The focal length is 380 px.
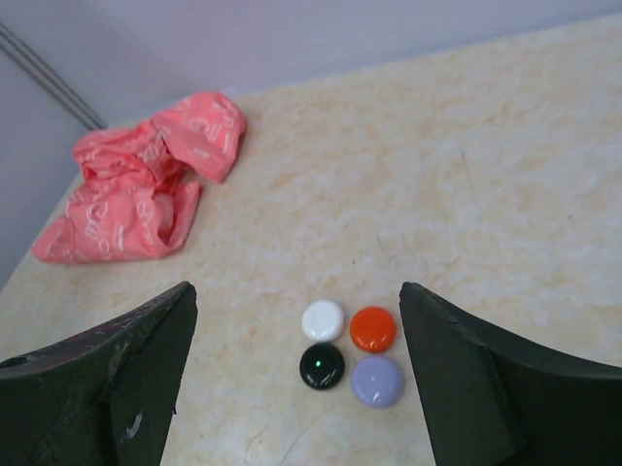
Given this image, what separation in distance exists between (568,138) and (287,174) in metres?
0.377

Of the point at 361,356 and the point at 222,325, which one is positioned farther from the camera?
the point at 222,325

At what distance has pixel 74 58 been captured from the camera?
0.819 metres

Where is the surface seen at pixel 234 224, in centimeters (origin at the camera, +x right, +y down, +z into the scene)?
(-11.6, -1.7, 58.2)

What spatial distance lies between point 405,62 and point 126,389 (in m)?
0.677

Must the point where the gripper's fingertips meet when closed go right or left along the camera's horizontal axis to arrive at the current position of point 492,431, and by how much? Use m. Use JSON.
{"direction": "right", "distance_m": 0.040}

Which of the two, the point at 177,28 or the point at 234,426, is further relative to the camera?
the point at 177,28

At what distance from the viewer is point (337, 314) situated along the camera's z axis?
417 millimetres

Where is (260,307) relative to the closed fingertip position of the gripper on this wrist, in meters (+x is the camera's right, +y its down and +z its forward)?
(-0.059, 0.070, 0.333)

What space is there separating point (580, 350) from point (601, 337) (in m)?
0.022

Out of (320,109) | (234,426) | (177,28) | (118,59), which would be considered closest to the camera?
(234,426)

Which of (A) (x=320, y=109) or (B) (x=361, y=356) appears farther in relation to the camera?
(A) (x=320, y=109)

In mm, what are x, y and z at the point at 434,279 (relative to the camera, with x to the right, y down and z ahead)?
(136, 47, 418)

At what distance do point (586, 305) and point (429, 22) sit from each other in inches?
18.83

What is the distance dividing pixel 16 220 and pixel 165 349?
912 millimetres

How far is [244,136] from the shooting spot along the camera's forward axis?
2.292 feet

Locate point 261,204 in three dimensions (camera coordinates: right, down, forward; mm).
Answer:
(-75, -49, 584)

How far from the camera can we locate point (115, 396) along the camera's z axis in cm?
8.5

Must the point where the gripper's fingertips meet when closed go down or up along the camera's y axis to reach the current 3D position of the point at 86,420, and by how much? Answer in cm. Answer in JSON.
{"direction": "down", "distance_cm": 1.7}

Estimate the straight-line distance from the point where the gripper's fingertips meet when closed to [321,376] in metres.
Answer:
0.265

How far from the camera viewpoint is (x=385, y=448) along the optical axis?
34.8 centimetres

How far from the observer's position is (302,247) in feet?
1.674

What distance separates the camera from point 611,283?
35.1cm

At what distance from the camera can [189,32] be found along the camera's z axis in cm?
70.5

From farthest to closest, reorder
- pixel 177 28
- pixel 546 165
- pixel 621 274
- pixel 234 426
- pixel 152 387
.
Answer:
pixel 177 28
pixel 546 165
pixel 234 426
pixel 621 274
pixel 152 387

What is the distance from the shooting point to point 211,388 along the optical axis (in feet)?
1.465
